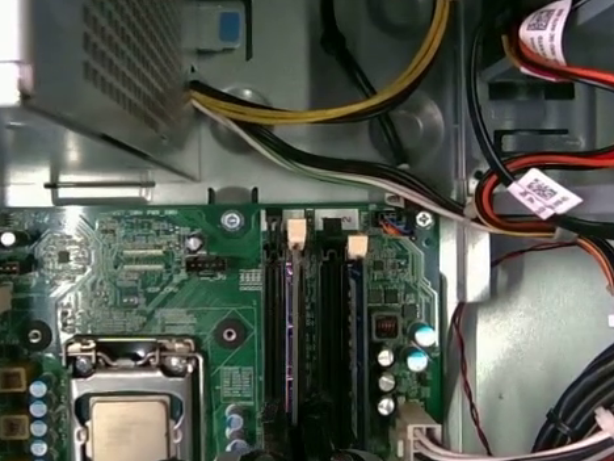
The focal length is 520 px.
Q1. Hey, which is nearer the camera, the spot at (x=438, y=313) or the spot at (x=593, y=13)?
A1. the spot at (x=593, y=13)

Q2. Which of the two, the spot at (x=235, y=307) or the spot at (x=273, y=448), is further from the camera?
A2. the spot at (x=235, y=307)

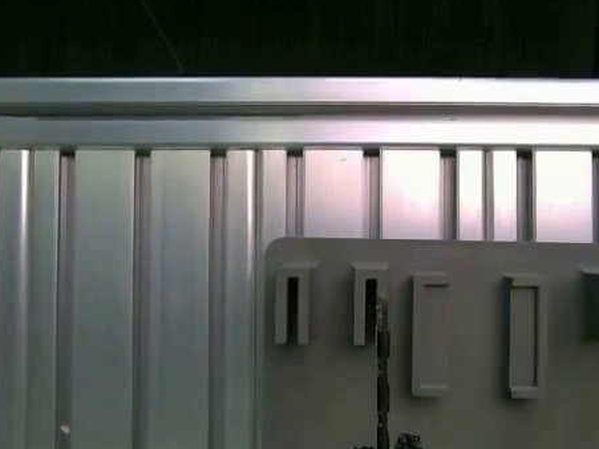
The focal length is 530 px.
Q3. Hey, which is nearer the camera, the spot at (x=513, y=4) or the spot at (x=166, y=255)?
A3. the spot at (x=166, y=255)

Q4. Which of the two, the spot at (x=100, y=383) or the spot at (x=189, y=36), is further from the camera?
A4. the spot at (x=189, y=36)

